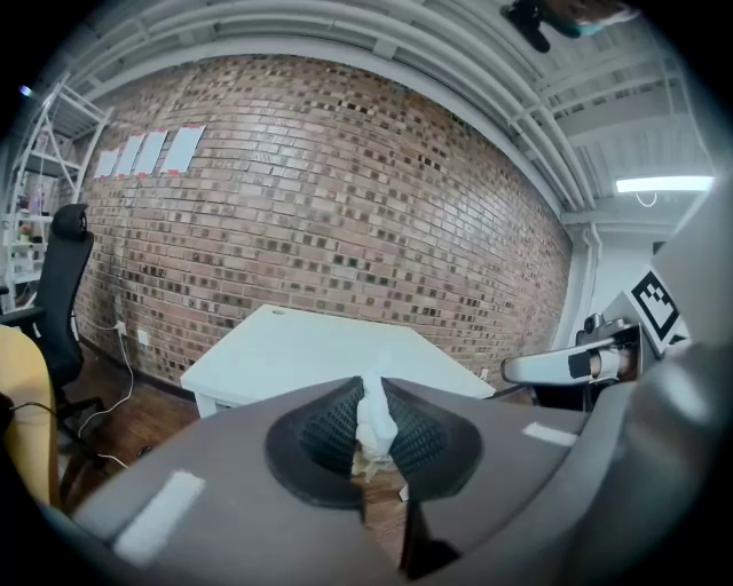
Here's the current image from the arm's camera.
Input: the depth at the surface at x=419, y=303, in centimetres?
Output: Maybe 99.8 centimetres.
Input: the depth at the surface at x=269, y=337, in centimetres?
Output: Maybe 48.1 centimetres.
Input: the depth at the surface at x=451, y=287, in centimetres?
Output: Maybe 105.0 centimetres.
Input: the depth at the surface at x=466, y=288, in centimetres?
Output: Maybe 109.0 centimetres.
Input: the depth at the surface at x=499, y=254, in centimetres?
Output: Maybe 115.2 centimetres.
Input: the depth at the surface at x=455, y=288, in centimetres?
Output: Maybe 106.0 centimetres.
